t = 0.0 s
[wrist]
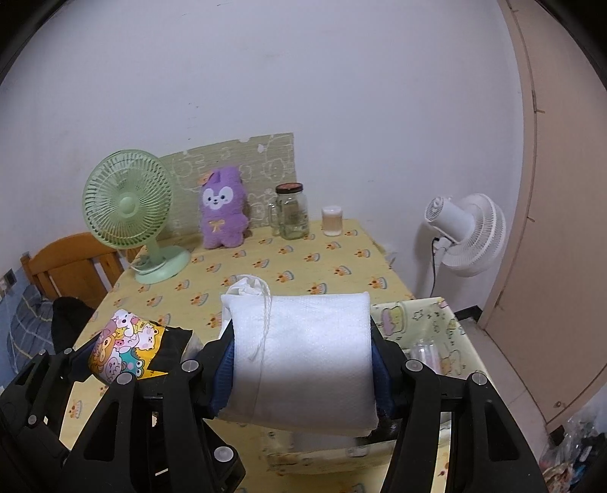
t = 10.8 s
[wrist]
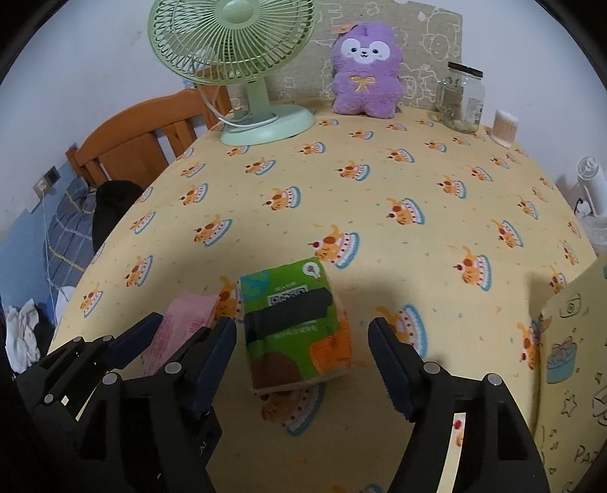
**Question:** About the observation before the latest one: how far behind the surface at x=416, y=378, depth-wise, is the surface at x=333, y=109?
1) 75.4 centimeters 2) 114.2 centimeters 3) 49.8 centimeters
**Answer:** 3

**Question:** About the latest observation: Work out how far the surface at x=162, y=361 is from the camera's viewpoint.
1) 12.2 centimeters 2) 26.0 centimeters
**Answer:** 1

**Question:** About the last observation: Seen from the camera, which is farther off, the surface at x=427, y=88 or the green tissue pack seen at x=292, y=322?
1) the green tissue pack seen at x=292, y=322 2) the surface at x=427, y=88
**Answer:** 2

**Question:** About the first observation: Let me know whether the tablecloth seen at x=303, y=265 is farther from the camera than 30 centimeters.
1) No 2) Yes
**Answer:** 2

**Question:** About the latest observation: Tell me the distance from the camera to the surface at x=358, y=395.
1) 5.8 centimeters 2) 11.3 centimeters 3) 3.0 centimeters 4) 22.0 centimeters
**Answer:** 2

